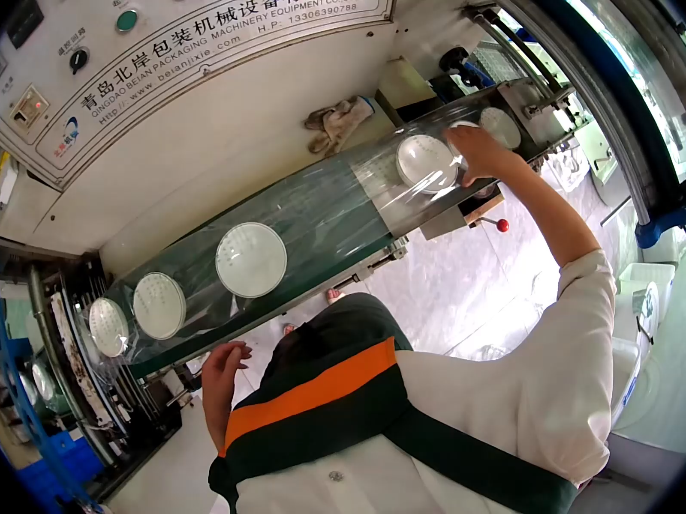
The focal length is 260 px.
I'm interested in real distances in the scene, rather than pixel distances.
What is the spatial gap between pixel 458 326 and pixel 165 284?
1384 mm

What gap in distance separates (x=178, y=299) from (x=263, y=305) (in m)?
0.148

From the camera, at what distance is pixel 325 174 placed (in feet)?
1.452

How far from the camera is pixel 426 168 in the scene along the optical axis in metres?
0.452

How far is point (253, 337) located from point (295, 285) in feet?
3.228

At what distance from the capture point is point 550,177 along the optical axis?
1.035 meters

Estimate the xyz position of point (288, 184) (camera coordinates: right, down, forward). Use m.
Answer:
(-0.094, -0.123, 0.434)

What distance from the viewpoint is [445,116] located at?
17.75 inches

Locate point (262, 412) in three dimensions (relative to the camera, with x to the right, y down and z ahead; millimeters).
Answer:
(-86, 167, 237)

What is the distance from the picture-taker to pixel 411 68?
1.808 ft

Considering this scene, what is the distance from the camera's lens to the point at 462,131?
40.1cm

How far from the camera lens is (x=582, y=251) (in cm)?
24.8

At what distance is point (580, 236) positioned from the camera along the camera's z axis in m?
0.246

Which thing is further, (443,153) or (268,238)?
(443,153)

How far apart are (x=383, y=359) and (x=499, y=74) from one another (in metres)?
2.073

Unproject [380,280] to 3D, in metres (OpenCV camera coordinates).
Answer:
(0.191, 0.123, 1.345)

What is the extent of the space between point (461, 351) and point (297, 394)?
131.8 centimetres

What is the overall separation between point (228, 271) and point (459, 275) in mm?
1287

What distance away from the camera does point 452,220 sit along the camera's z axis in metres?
0.546
